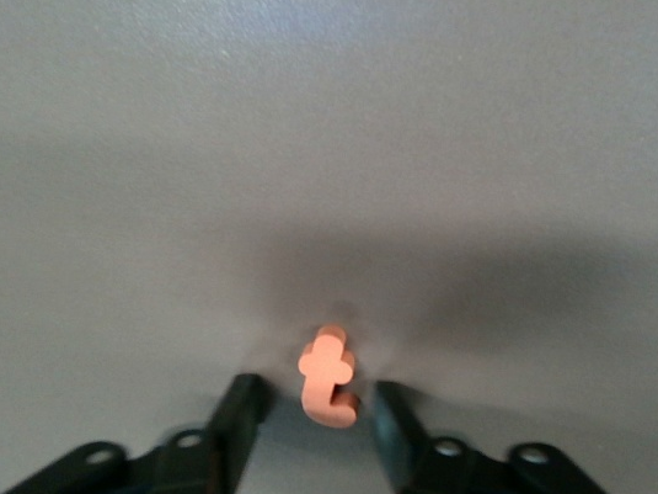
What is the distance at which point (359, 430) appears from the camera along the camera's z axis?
15.8 cm

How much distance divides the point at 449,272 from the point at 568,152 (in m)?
0.048

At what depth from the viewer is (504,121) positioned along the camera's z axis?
0.129 metres

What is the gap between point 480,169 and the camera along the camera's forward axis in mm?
133

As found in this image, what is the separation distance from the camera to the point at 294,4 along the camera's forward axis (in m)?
0.129

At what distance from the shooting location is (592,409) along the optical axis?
0.477ft

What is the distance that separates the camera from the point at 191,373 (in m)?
0.161

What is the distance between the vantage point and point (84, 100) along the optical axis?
0.471 ft

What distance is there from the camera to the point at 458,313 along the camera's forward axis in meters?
0.144

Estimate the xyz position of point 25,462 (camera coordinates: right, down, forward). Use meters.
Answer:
(-0.109, 0.077, 0.178)

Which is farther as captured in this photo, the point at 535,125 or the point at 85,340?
the point at 85,340

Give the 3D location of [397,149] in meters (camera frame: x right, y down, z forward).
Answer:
(0.020, -0.028, 0.135)

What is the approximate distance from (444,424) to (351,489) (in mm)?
40

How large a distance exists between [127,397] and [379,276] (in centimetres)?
9.6

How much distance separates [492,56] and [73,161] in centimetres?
12.8

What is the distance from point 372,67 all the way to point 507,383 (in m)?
0.104

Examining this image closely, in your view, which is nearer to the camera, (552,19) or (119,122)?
(552,19)

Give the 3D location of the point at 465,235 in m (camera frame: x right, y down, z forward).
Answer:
(0.040, -0.003, 0.138)

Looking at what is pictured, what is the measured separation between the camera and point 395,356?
15.0cm

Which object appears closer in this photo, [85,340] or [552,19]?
[552,19]

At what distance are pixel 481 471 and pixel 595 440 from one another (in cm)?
6.1
